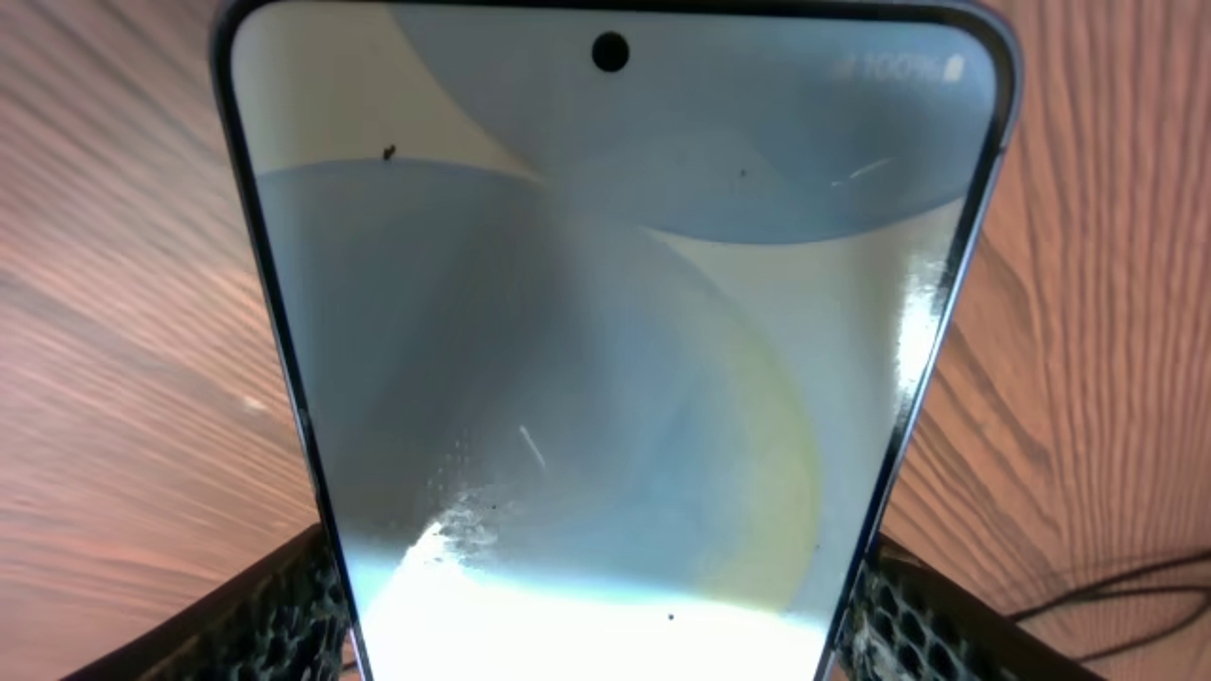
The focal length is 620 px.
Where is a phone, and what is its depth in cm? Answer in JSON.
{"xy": [615, 209], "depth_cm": 6.3}
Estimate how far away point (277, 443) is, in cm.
17.9
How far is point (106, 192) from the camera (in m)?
0.119
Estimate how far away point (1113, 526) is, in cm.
28.3
